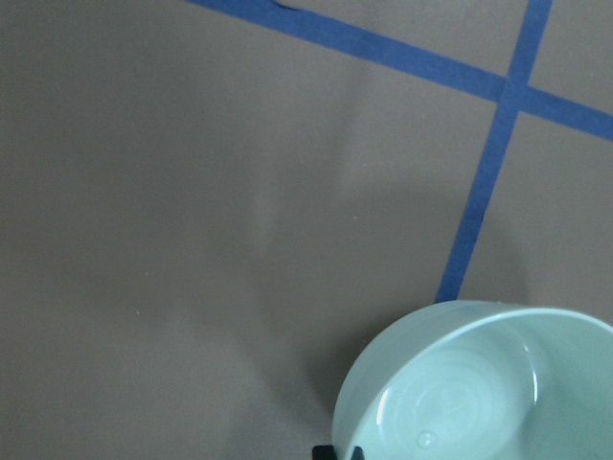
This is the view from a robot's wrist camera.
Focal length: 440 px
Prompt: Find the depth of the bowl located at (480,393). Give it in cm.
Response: approx. 19.4cm

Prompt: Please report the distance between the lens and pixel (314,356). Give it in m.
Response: approx. 0.185m

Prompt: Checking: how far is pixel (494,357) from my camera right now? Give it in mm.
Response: approx. 191mm

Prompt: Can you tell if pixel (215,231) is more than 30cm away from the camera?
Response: nope

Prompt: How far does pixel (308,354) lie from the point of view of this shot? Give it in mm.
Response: approx. 184mm

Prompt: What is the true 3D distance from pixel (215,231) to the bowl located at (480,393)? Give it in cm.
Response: approx. 13.3cm

